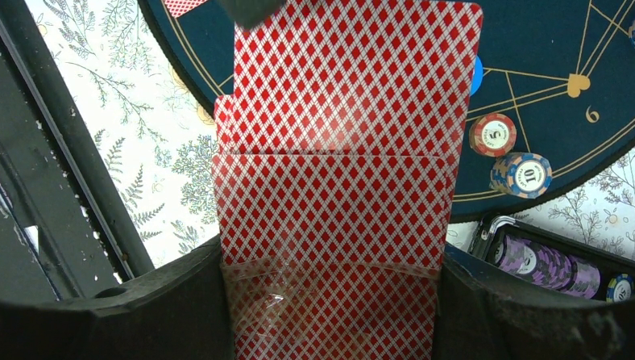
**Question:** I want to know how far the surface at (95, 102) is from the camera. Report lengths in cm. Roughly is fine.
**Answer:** 33 centimetres

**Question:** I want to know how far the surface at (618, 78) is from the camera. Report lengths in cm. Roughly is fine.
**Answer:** 33 centimetres

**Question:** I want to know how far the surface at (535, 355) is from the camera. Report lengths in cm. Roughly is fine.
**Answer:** 5 centimetres

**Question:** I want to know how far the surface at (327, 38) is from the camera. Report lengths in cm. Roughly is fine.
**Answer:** 9 centimetres

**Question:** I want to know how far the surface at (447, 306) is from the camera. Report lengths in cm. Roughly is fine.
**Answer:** 9 centimetres

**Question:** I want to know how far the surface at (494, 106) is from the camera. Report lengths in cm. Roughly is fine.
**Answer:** 33 centimetres

